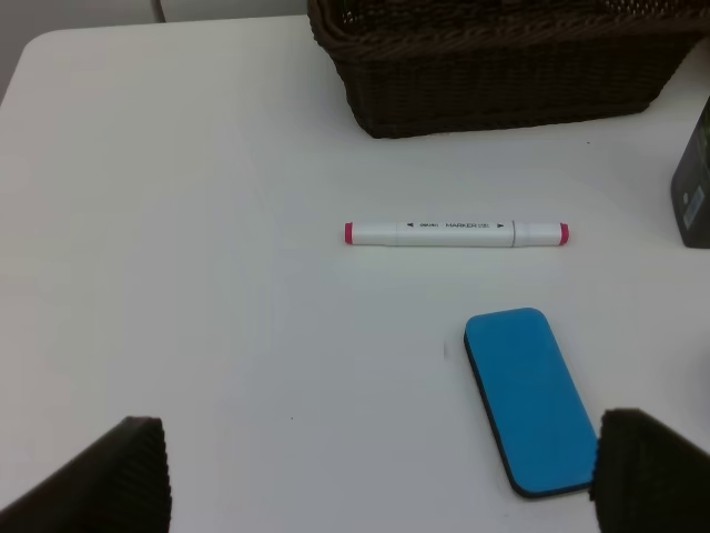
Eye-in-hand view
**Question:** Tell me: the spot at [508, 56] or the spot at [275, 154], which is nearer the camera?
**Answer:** spot at [508, 56]

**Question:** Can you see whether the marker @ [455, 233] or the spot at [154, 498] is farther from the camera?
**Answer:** marker @ [455, 233]

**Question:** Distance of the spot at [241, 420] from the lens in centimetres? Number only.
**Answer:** 38

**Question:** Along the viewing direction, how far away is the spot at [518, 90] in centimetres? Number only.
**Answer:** 49

